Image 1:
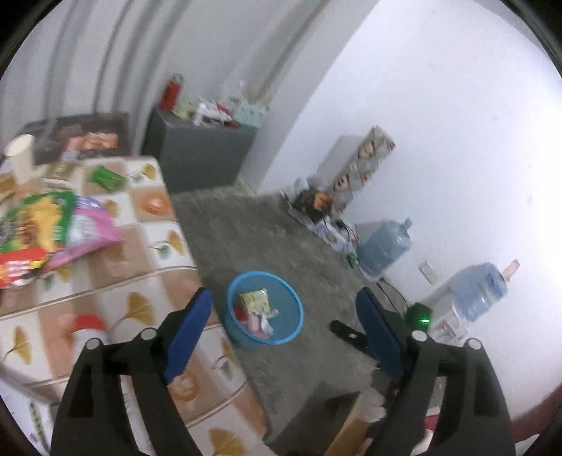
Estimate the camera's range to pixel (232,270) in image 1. 91.1 centimeters.
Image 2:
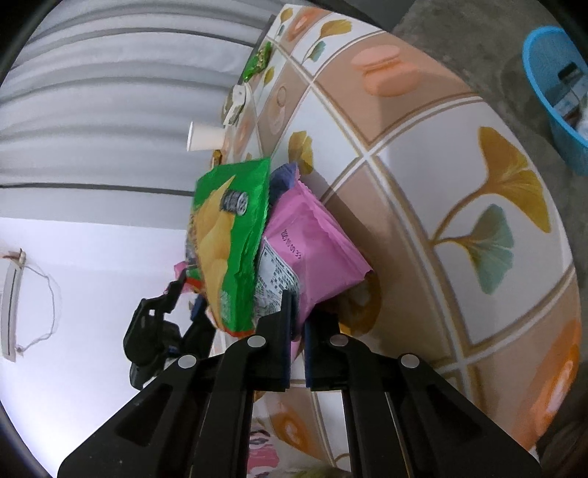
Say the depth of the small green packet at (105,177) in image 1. 29.8 centimeters.
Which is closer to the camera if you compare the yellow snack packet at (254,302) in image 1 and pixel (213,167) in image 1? The yellow snack packet at (254,302) in image 1.
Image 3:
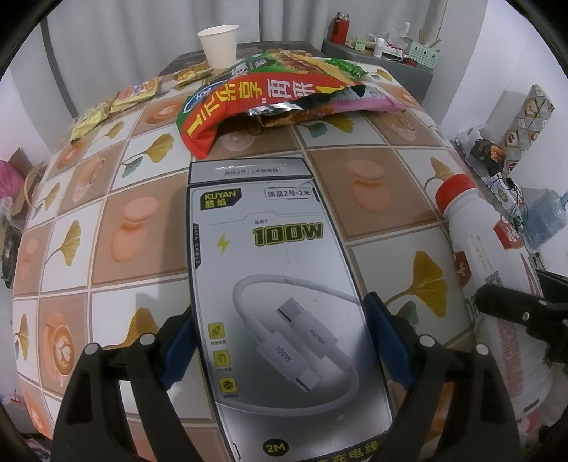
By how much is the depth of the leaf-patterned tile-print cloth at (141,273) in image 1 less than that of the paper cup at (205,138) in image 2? 19.0 centimeters.
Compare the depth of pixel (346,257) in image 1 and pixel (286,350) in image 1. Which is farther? Pixel (346,257) in image 1.
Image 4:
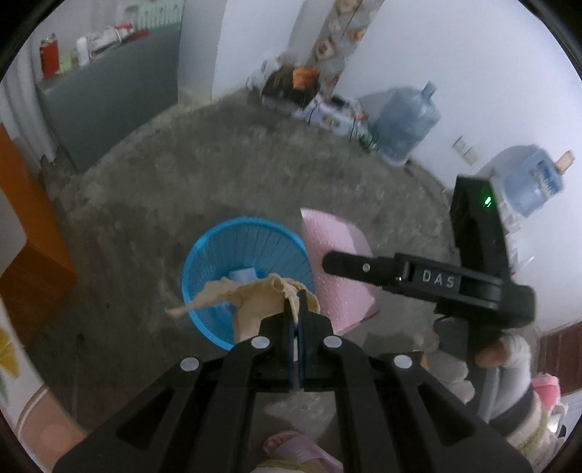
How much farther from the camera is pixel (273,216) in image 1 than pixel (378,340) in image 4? 74.2 centimeters.
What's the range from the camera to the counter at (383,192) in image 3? 16.4 centimeters.
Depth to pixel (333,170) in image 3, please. 17.3 centimeters.
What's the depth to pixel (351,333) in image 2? 11.1 centimeters.
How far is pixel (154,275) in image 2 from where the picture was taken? 151.5 centimeters.
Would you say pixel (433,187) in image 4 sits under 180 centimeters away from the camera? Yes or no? Yes.
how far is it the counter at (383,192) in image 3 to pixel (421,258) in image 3 6.2 centimeters.
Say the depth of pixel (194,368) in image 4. 6.4 centimeters.
